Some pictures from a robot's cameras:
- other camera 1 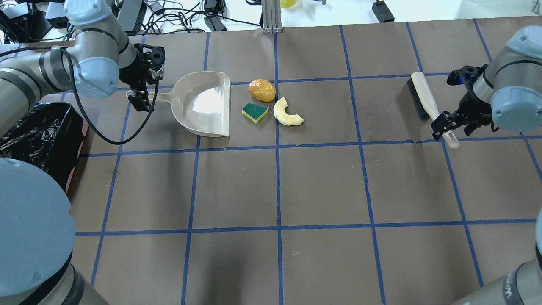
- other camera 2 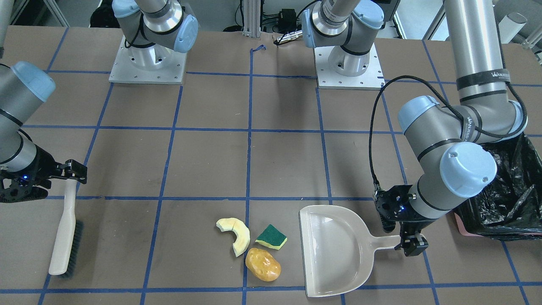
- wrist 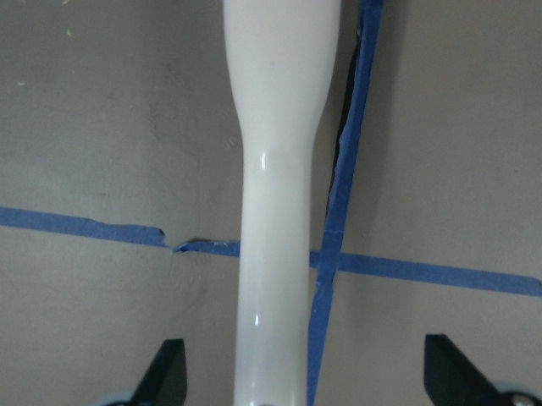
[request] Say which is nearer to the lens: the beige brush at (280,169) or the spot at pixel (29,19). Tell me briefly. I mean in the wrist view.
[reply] The beige brush at (280,169), by the look of it.
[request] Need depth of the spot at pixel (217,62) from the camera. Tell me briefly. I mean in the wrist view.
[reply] Depth: 17.7 centimeters.
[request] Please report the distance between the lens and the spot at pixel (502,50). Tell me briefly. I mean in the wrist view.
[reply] 16.9 centimeters.
